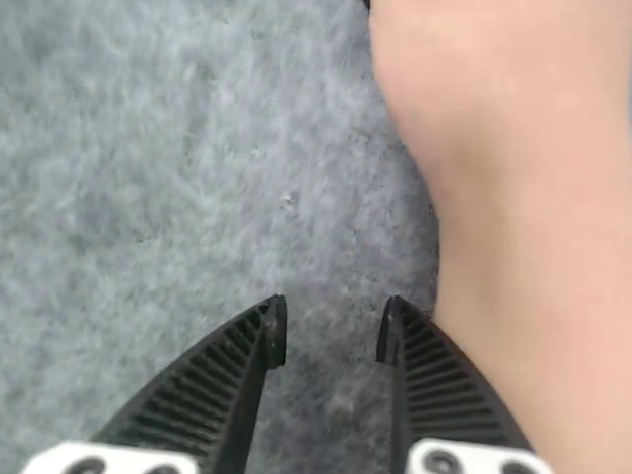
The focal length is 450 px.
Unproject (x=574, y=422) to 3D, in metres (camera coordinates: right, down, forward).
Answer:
(0.052, 0.037, 0.090)

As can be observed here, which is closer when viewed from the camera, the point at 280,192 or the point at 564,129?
the point at 564,129

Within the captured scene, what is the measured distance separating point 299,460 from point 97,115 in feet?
0.37

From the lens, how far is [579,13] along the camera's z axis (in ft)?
0.30

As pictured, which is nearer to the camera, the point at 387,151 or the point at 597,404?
the point at 597,404

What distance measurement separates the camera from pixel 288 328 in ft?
0.44

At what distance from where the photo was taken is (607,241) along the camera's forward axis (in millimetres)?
91

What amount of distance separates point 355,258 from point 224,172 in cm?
4.7

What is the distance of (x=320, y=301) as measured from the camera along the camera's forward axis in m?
0.14

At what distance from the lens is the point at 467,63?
0.320ft

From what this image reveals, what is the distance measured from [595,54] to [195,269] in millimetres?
109

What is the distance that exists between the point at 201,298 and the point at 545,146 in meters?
0.10

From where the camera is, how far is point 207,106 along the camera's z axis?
0.435ft

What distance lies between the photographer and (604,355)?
3.51 inches

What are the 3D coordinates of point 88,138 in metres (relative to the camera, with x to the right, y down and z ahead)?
(-0.062, -0.027, 0.125)

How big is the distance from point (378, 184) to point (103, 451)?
0.333ft

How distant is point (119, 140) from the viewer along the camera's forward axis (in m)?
0.13

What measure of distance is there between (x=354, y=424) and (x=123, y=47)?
12.7 centimetres

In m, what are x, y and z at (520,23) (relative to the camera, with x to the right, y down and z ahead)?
(0.042, -0.044, 0.094)

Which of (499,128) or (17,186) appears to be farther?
(17,186)

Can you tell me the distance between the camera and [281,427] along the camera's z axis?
132 millimetres
